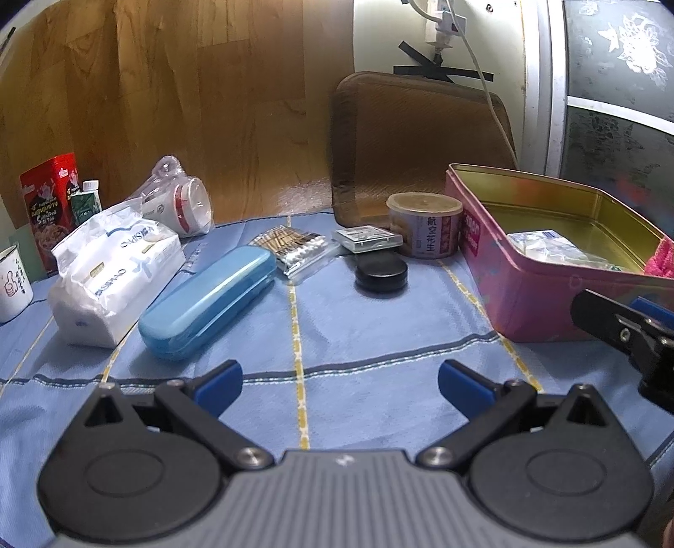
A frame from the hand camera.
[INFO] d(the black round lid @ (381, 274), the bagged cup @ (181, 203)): 312 millimeters
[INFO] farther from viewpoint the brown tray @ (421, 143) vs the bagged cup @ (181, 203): The brown tray
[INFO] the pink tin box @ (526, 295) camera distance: 195 millimeters
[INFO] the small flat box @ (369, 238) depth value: 319 millimeters
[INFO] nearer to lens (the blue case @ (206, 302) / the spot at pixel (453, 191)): The blue case @ (206, 302)
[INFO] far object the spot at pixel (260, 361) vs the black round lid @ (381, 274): The black round lid @ (381, 274)
